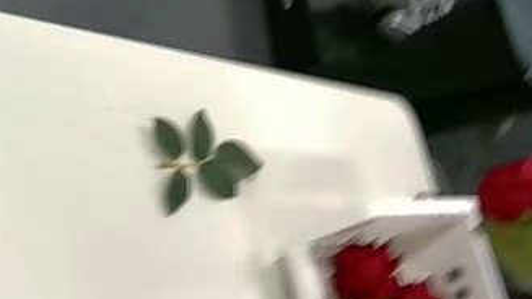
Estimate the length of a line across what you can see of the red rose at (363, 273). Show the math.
True span ≈ 6.4 cm
Edge pixels: (334, 273), (394, 273)
Span in pixels = 394 − 334 = 60 px
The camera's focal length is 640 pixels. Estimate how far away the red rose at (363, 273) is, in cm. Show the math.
Distance from the camera = focal length × true span ÷ span in pixels = 640 × 6.4 ÷ 60 = 68.3 cm
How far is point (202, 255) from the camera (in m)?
0.600
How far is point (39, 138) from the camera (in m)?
0.518
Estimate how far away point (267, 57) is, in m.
2.214
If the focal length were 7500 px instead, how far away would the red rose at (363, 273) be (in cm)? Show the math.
Distance from the camera = focal length × true span ÷ span in pixels = 7500 × 6.4 ÷ 60 = 800.0 cm
